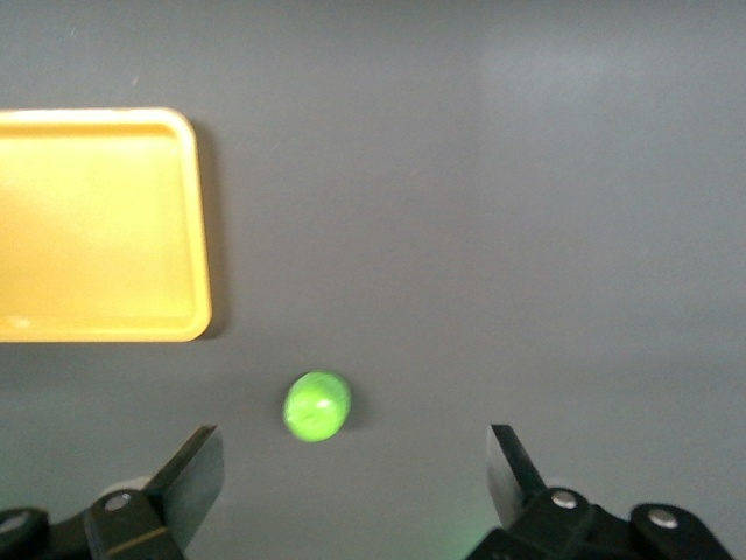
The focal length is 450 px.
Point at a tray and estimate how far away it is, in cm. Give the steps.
Position in the image: (105, 263)
Endpoints: (103, 110), (105, 340)
Size in the image = sqrt((105 - 103)^2 + (340 - 110)^2) = 230 px
Actual size ≈ 27.1 cm
Distance = focal length * actual size / size in the image = 450 * 27.1 / 230 = 53.0 cm
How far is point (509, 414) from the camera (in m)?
0.586
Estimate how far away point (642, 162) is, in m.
0.518
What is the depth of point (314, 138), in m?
0.518
